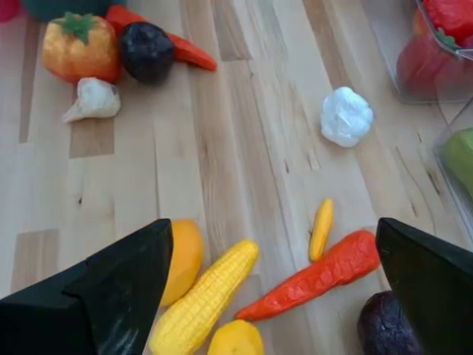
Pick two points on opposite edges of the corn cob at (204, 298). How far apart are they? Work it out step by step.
Physical span ≈ 3.1 cm
Opposite edges: (193, 287), (220, 314)
Span in pixels = sqrt((220 - 193)^2 + (314 - 287)^2) = 38 px
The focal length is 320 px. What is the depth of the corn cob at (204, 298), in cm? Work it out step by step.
Distance from the camera = focal length * physical span / span in pixels = 320 * 3.1 / 38 = 26.1 cm
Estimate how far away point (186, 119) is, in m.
0.36
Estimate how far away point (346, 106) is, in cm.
33.1
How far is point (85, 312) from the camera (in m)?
0.06
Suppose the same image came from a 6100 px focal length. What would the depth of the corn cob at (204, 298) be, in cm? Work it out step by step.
Distance from the camera = focal length * physical span / span in pixels = 6100 * 3.1 / 38 = 497.6 cm
